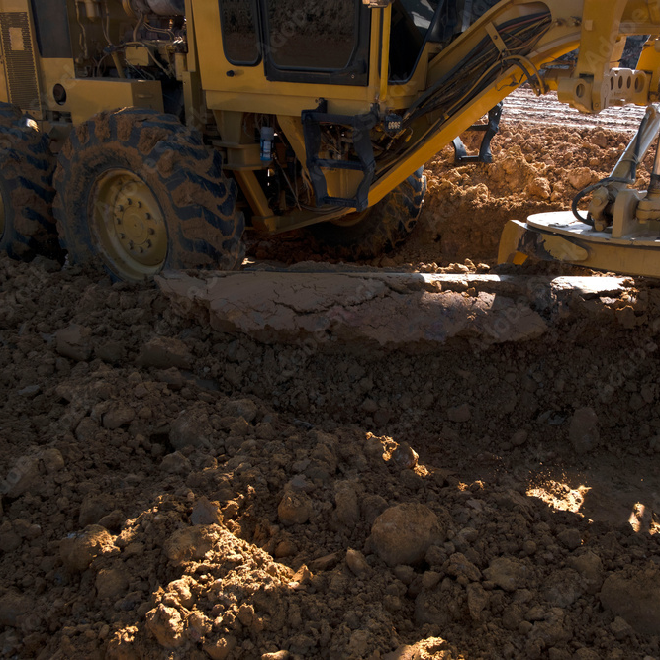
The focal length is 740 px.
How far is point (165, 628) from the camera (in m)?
2.312
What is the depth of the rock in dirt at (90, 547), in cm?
262.7
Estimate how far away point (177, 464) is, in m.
3.165
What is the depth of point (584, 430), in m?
3.812
